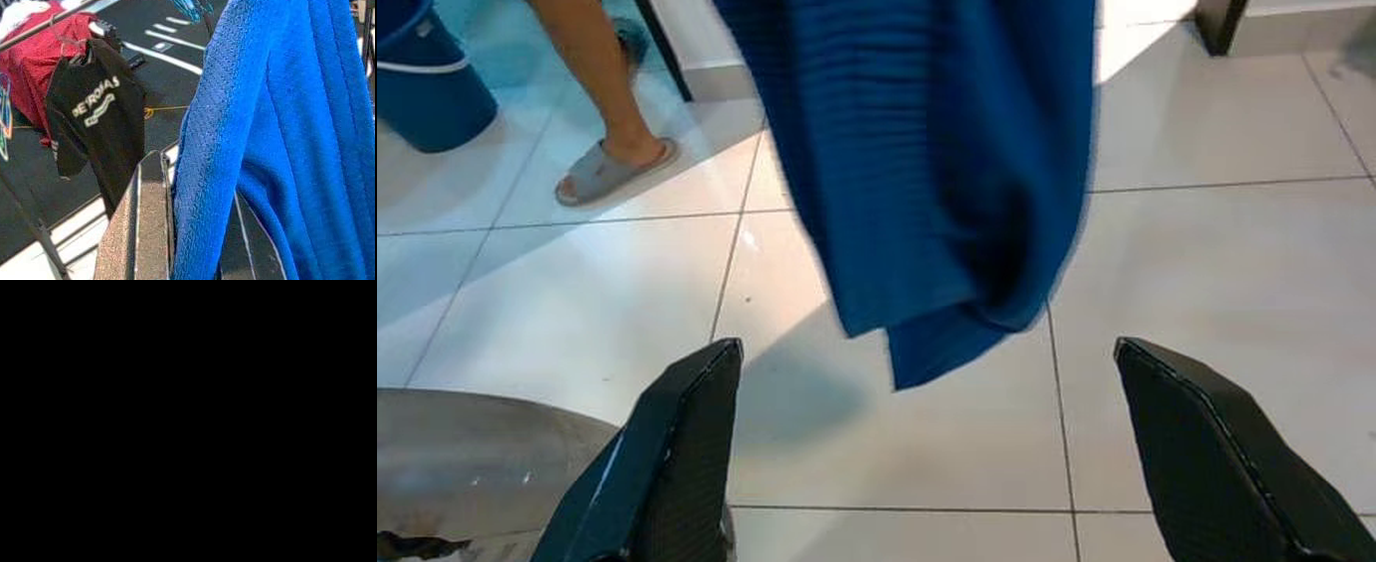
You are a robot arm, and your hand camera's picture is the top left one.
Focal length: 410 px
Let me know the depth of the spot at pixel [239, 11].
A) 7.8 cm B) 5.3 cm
A) 7.8 cm
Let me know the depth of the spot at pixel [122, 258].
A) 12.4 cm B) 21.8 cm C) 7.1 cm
C) 7.1 cm
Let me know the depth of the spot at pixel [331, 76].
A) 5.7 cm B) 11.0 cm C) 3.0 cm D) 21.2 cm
B) 11.0 cm
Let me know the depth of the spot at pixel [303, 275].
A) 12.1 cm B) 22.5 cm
A) 12.1 cm
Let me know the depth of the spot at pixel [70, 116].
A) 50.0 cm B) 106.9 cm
B) 106.9 cm
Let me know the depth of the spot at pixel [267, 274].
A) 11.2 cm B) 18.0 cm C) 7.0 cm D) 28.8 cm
C) 7.0 cm
